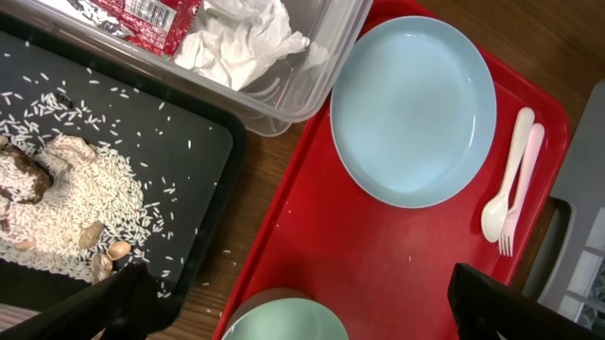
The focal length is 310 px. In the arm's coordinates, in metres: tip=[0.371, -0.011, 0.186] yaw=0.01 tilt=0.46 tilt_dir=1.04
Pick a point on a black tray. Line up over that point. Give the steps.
Black tray: at (32, 288)
Going straight down, the gripper lands at: (249, 192)
Error right in the picture ≈ -0.175 m
Error up in the picture ≈ -0.074 m
Picture right, in the arm's axes = (cos(yaw), sin(yaw)) = (cos(0.01), sin(0.01)) = (1.000, 0.010)
Picture up, in the arm's axes = (-sin(yaw), cos(yaw)) = (-0.010, 1.000)
Move = error right × picture right + error up × picture up = -0.175 × (1.000, 0.010) + (-0.074) × (-0.010, 1.000) = (-0.174, -0.076) m
Goal = tip + move = (0.371, -0.011) + (-0.174, -0.076) = (0.197, -0.087) m
Distance to move = √((-0.174)² + (-0.076)²) = 0.190 m
Lined up before moving (within 0.02 m)? 0.190 ≥ 0.02, so no
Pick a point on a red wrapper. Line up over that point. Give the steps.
Red wrapper: at (158, 19)
Going straight down, the gripper lands at: (249, 192)
Error right in the picture ≈ -0.070 m
Error up in the picture ≈ 0.135 m
Picture right, in the arm's axes = (cos(yaw), sin(yaw)) = (cos(0.01), sin(0.01)) = (1.000, 0.010)
Picture up, in the arm's axes = (-sin(yaw), cos(yaw)) = (-0.010, 1.000)
Move = error right × picture right + error up × picture up = -0.070 × (1.000, 0.010) + 0.135 × (-0.010, 1.000) = (-0.071, 0.134) m
Goal = tip + move = (0.371, -0.011) + (-0.071, 0.134) = (0.300, 0.123) m
Distance to move = √((-0.071)² + 0.134²) = 0.152 m
Lined up before moving (within 0.02 m)? 0.152 ≥ 0.02, so no
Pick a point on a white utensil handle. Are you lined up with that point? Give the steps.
White utensil handle: at (526, 117)
Going straight down, the gripper lands at: (249, 192)
Error right in the picture ≈ 0.309 m
Error up in the picture ≈ 0.079 m
Picture right, in the arm's axes = (cos(yaw), sin(yaw)) = (cos(0.01), sin(0.01)) = (1.000, 0.010)
Picture up, in the arm's axes = (-sin(yaw), cos(yaw)) = (-0.010, 1.000)
Move = error right × picture right + error up × picture up = 0.309 × (1.000, 0.010) + 0.079 × (-0.010, 1.000) = (0.308, 0.082) m
Goal = tip + move = (0.371, -0.011) + (0.308, 0.082) = (0.679, 0.071) m
Distance to move = √(0.308² + 0.082²) = 0.319 m
Lined up (within 0.02 m)? 0.319 ≥ 0.02, so no
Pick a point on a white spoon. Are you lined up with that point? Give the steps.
White spoon: at (496, 207)
Going straight down, the gripper lands at: (249, 192)
Error right in the picture ≈ 0.275 m
Error up in the picture ≈ -0.023 m
Picture right, in the arm's axes = (cos(yaw), sin(yaw)) = (cos(0.01), sin(0.01)) = (1.000, 0.010)
Picture up, in the arm's axes = (-sin(yaw), cos(yaw)) = (-0.010, 1.000)
Move = error right × picture right + error up × picture up = 0.275 × (1.000, 0.010) + (-0.023) × (-0.010, 1.000) = (0.275, -0.020) m
Goal = tip + move = (0.371, -0.011) + (0.275, -0.020) = (0.646, -0.031) m
Distance to move = √(0.275² + (-0.020)²) = 0.276 m
Lined up (within 0.02 m)? 0.276 ≥ 0.02, so no
